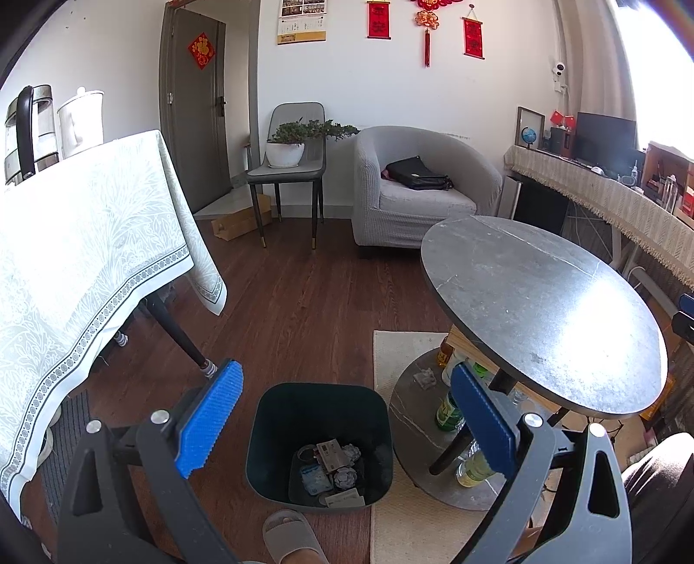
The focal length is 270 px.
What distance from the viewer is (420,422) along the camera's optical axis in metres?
0.533

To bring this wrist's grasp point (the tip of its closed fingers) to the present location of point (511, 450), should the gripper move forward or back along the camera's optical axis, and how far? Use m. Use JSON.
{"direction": "back", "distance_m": 0.072}

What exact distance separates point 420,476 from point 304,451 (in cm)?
30.2

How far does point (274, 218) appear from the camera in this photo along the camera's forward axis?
1.876 metres

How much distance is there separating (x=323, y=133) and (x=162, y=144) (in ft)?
3.879

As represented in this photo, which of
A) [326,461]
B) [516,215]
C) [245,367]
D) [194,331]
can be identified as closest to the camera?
[326,461]

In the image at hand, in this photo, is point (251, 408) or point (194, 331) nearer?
point (251, 408)

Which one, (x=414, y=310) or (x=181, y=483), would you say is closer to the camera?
(x=181, y=483)

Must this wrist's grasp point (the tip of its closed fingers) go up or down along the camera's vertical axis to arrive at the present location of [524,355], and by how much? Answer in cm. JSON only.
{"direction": "down", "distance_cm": 2.9}

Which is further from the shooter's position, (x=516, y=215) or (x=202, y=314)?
(x=516, y=215)

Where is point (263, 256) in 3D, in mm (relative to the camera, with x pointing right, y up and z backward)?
(-448, 170, -1416)

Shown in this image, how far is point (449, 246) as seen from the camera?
37.6cm

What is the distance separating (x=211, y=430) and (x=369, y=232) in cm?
121.2

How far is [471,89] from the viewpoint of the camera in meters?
1.239

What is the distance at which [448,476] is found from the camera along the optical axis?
0.417 m

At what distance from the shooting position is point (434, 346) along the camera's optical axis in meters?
0.900

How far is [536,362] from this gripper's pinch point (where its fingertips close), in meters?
0.192

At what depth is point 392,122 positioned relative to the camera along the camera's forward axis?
145.4cm

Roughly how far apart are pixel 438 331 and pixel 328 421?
599 millimetres

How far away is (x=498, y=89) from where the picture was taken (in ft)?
3.913

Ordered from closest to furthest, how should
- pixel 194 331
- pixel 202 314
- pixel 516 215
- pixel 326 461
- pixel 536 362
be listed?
pixel 536 362 < pixel 326 461 < pixel 194 331 < pixel 202 314 < pixel 516 215

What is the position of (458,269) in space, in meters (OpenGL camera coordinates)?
(0.148, 0.024, -0.324)

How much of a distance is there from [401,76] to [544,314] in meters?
1.700

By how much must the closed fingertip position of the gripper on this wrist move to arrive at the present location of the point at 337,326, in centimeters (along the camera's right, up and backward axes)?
(-2.5, -10.8, -85.4)

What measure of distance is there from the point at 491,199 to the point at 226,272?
1.370 m

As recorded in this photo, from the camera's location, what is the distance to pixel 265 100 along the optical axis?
1398mm

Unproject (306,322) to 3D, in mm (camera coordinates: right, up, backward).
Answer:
(-142, -134, -997)
